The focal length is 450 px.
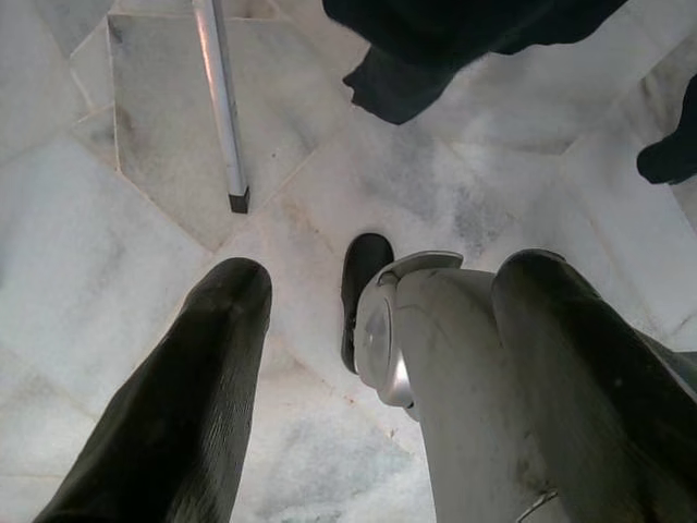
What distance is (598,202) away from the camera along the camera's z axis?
618 millimetres

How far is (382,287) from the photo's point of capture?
34.4 cm

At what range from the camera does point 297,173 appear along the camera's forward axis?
592 millimetres

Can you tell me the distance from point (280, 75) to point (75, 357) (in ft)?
1.536

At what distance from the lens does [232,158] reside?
53.3 cm

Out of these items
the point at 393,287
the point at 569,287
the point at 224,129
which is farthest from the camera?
the point at 224,129

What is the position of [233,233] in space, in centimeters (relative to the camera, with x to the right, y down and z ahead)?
(-15.7, -3.5, 59.1)

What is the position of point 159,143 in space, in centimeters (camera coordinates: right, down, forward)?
(-25.2, -15.3, 57.9)

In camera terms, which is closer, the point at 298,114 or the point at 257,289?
the point at 257,289

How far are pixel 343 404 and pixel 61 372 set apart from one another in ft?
1.262

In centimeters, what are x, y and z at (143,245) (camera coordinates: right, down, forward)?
(-27.7, -1.9, 58.7)

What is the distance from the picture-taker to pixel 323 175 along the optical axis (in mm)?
594

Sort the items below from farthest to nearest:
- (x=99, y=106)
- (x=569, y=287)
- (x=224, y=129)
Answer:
(x=99, y=106), (x=224, y=129), (x=569, y=287)

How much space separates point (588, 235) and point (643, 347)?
2.045 ft

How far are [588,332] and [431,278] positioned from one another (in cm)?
17.3

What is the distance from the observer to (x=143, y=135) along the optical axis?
1.893ft

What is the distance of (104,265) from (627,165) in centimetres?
73.3

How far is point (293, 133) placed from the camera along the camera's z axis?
589 mm

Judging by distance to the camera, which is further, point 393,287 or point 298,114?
point 298,114

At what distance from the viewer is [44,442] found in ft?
1.971

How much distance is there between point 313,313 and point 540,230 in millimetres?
336

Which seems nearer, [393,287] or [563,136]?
[393,287]

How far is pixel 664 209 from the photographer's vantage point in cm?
62.4
